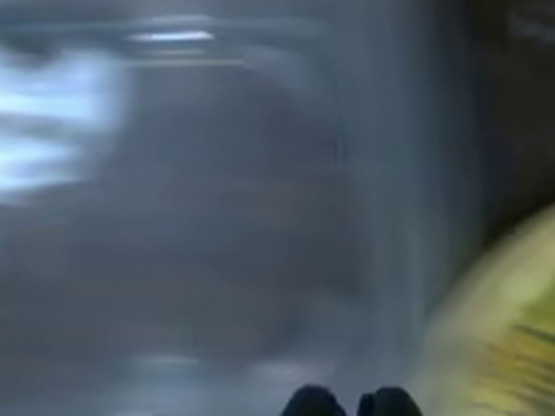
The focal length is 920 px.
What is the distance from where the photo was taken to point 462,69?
0.955 ft

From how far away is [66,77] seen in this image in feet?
0.895

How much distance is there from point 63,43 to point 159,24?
0.097 feet

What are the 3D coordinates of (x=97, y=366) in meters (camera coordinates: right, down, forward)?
(-0.053, 0.046, 0.283)

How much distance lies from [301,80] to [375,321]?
77mm

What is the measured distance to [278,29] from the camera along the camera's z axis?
0.947 ft

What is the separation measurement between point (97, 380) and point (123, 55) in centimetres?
9.7

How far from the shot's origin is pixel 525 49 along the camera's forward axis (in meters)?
0.291

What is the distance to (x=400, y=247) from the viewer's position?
0.285 metres

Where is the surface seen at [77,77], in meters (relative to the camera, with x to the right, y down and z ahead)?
(-0.058, -0.039, 0.274)

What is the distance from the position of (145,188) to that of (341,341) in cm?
7.4

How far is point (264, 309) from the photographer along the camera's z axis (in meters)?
0.279

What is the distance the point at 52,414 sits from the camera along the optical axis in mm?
283

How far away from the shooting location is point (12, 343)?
0.284m

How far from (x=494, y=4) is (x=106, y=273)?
0.490 ft

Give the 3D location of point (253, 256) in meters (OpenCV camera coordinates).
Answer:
(-0.007, 0.014, 0.280)

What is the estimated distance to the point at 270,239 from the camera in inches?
11.03
